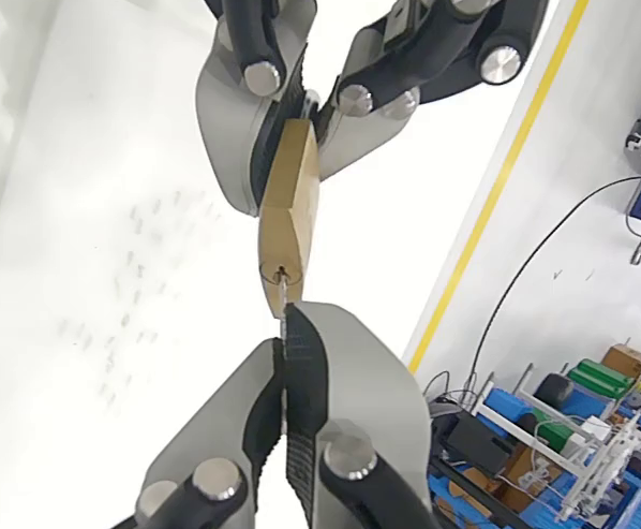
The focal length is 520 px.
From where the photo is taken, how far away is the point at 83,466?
289mm

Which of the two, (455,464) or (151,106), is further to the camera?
(455,464)

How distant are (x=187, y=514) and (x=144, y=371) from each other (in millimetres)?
238

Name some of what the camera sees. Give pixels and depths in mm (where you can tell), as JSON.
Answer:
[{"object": "rectangular brass padlock", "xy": [291, 196], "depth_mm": 136}, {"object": "small silver metal key", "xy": [281, 295]}]

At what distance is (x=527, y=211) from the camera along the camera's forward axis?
92.75 inches

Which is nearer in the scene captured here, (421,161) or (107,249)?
(107,249)

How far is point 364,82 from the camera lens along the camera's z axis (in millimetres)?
136

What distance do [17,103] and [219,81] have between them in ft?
0.377

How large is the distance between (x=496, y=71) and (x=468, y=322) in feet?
8.006

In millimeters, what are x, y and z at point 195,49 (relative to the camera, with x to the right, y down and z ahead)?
(-56, -98, 242)

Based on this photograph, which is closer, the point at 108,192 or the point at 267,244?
the point at 267,244

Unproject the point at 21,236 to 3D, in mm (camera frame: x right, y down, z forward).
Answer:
(-131, -14, 217)

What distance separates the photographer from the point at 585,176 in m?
2.641

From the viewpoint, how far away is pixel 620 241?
3.520 meters

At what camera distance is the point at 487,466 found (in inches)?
81.20

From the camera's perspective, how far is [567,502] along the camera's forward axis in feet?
7.910

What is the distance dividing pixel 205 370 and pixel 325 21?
215 mm

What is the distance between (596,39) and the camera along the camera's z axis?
6.904 ft
